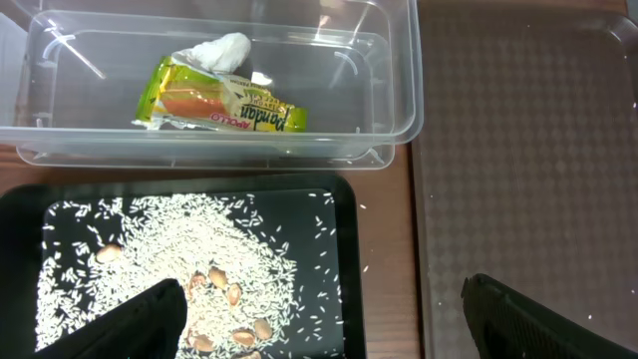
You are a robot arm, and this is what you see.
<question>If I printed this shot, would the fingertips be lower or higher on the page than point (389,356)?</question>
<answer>higher</answer>
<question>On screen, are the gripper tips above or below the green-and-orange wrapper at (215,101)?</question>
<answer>below</answer>
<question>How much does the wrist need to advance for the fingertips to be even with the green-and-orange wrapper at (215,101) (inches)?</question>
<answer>8.0 in</answer>
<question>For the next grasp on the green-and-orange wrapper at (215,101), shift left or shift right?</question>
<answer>left</answer>
